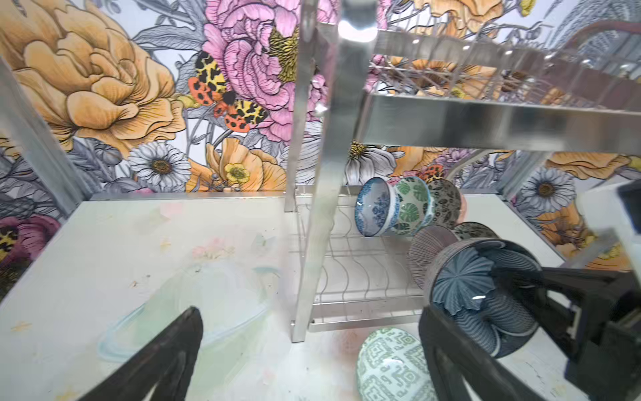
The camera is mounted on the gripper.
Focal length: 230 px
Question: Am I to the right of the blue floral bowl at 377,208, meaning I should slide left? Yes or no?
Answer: No

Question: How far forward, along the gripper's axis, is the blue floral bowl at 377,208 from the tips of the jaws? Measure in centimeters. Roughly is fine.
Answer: 38 cm

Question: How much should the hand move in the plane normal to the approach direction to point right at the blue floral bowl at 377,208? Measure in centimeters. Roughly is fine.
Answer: 15 cm right, then 17 cm down

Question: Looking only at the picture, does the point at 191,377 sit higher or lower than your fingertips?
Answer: Lower

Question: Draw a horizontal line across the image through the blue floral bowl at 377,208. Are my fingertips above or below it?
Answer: Below

